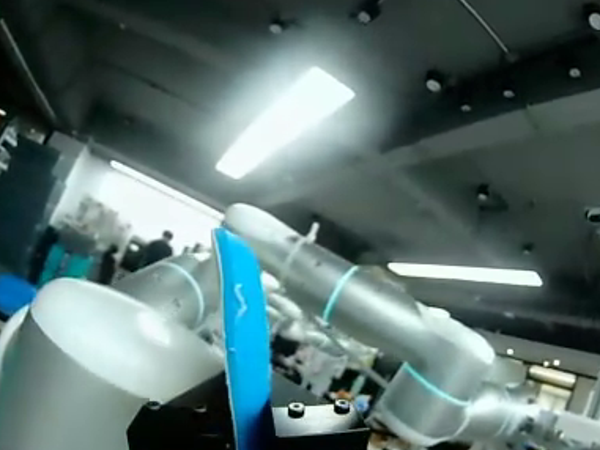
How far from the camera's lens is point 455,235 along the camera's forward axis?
387.6 cm

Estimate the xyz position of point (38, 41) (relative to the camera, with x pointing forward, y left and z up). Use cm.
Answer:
(264.8, 299.9, 238.3)

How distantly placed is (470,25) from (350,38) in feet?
2.925

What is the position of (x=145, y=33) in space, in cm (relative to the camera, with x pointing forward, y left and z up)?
(261.2, 140.1, 192.2)

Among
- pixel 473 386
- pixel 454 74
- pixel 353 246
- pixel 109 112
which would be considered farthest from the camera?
pixel 353 246

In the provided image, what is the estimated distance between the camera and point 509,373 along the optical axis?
4.459 m

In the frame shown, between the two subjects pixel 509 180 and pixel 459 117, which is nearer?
pixel 459 117

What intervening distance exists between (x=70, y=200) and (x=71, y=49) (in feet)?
7.305

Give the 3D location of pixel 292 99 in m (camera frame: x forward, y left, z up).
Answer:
(1.967, 0.029, 0.775)

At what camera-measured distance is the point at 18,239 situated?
4.369ft

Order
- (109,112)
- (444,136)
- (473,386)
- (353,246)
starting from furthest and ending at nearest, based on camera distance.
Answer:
(353,246)
(109,112)
(444,136)
(473,386)

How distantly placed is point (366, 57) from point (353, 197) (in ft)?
6.760

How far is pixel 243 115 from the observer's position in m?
3.451

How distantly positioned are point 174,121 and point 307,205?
218.7 cm

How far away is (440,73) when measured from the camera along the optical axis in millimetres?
2108

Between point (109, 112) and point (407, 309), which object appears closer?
point (407, 309)

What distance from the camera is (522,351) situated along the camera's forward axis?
15.663 ft

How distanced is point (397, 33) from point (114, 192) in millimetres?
4252

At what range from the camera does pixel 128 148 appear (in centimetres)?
445.7

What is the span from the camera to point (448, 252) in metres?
4.323

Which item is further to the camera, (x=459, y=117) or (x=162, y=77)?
(x=162, y=77)

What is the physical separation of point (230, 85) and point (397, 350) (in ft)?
10.353

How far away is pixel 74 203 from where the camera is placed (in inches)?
159.32
